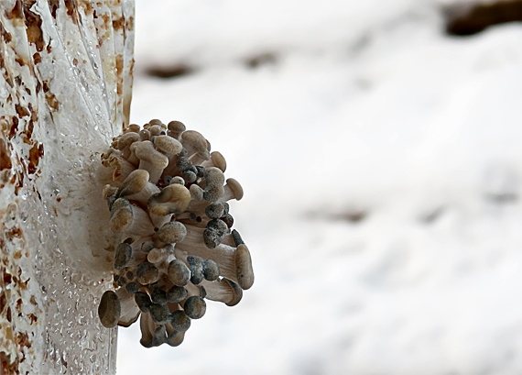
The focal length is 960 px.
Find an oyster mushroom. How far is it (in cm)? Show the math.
Pixel: (169, 231)
Endpoints: (160, 121), (175, 345)
Apparent size = sqrt((175 - 160)^2 + (345 - 121)^2) = 225 px
Actual size: about 10.5 cm
Distance from the camera = focal length * actual size / apparent size = 960 * 10.5 / 225 = 44.8 cm
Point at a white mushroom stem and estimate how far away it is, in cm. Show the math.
Pixel: (210, 254)
Endpoints: (176, 244), (234, 264)
Apparent size = sqrt((234 - 176)^2 + (264 - 244)^2) = 61 px
Actual size: about 3.0 cm
Distance from the camera = focal length * actual size / apparent size = 960 * 3.0 / 61 = 47.2 cm
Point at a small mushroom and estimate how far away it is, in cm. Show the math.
Pixel: (244, 267)
Endpoints: (241, 244), (246, 289)
Apparent size = sqrt((246 - 241)^2 + (289 - 244)^2) = 45 px
Actual size: about 2.1 cm
Distance from the camera = focal length * actual size / apparent size = 960 * 2.1 / 45 = 44.8 cm
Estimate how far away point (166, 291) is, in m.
0.444
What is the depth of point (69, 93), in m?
0.469
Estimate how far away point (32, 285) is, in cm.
43.2
